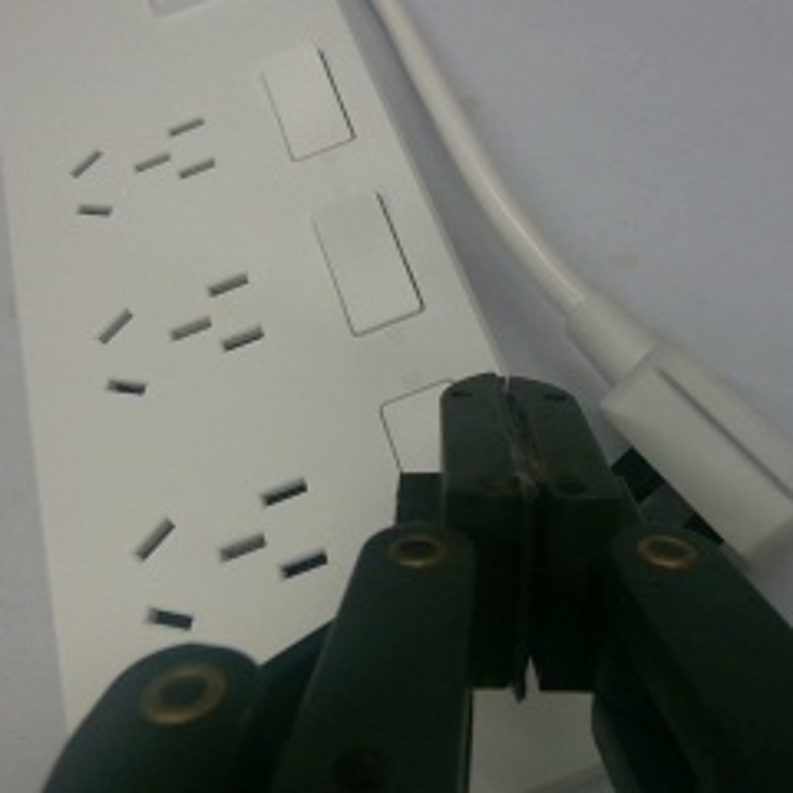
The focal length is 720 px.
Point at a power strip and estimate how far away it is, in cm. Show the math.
Location: (252, 328)
Opposite edges: (27, 362), (474, 311)
Size in the image = √((474 − 27)² + (362 − 311)²) = 450 px
True size ≈ 8.7 cm
Depth = focal length × true size ÷ size in the image = 720 × 8.7 ÷ 450 = 13.9 cm
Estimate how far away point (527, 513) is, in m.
0.077
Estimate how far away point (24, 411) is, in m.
0.161
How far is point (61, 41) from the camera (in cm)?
17.5
